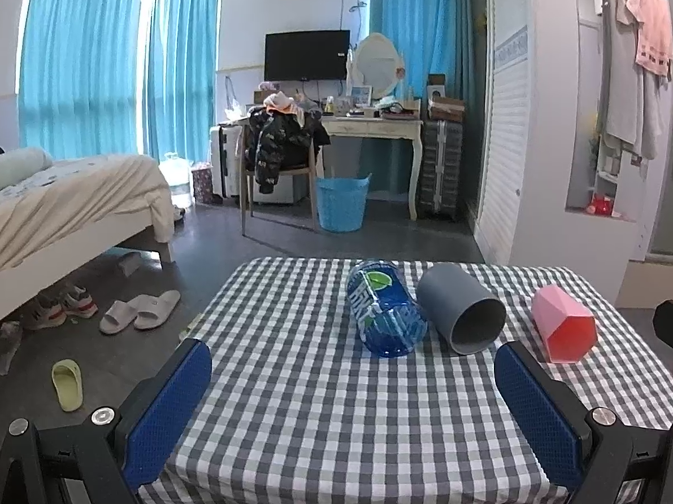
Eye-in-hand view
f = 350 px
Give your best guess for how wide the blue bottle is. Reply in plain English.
Measured across, the blue bottle comes to 58 millimeters.
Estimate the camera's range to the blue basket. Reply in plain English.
Seen from the camera, the blue basket lies at a depth of 2082 millimeters.
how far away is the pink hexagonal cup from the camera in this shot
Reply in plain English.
Measured from the camera, the pink hexagonal cup is 304 millimeters away.
